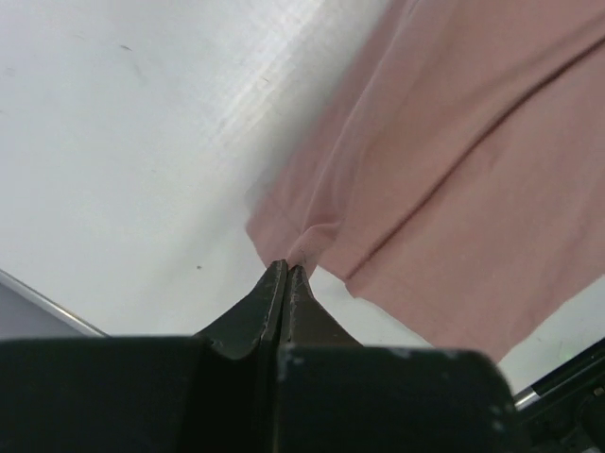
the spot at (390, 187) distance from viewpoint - 10 inches
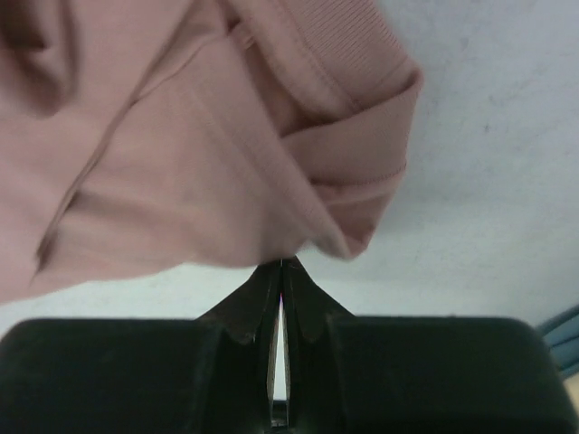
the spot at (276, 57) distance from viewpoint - 4 inches
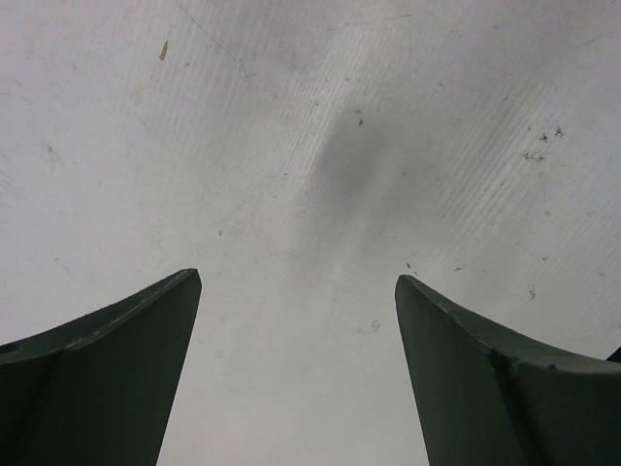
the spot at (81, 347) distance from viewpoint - 3 inches
